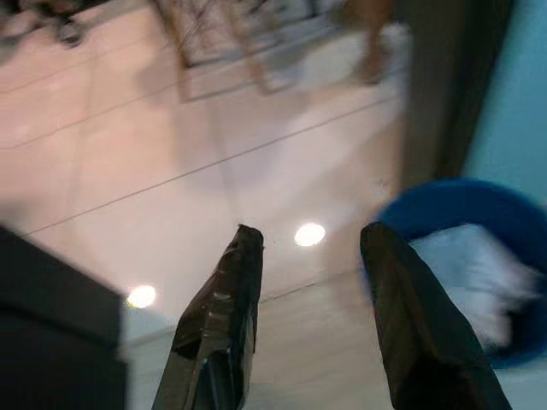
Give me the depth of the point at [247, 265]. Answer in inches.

about 3.2 in

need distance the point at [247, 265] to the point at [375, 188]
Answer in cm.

about 87.6 cm

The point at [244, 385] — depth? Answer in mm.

about 70 mm

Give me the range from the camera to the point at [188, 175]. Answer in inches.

about 42.1 in

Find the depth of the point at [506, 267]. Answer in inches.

about 22.4 in

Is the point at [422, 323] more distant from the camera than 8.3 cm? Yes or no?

no

